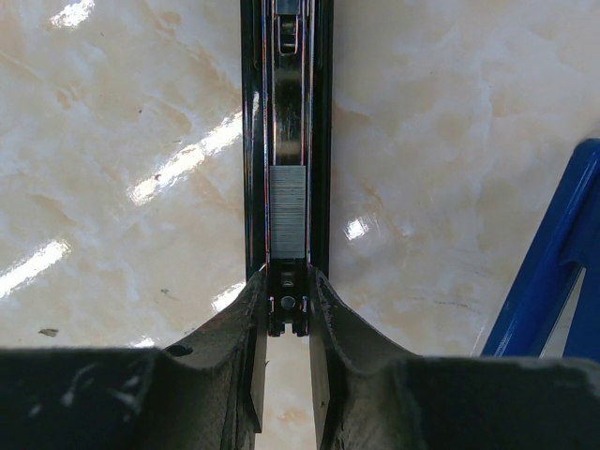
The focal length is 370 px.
Say whether the spot at [247, 34] sits closer to the lens than the spot at [561, 307] does.
Answer: Yes
Is the spot at [434, 35] at a shallower depth than the spot at [466, 206]?
Answer: Yes
Estimate the distance between the camera and the spot at [99, 288]. Use a full sentence.
Answer: Along the camera's viewing axis, the spot at [99, 288] is 17.1 centimeters out.
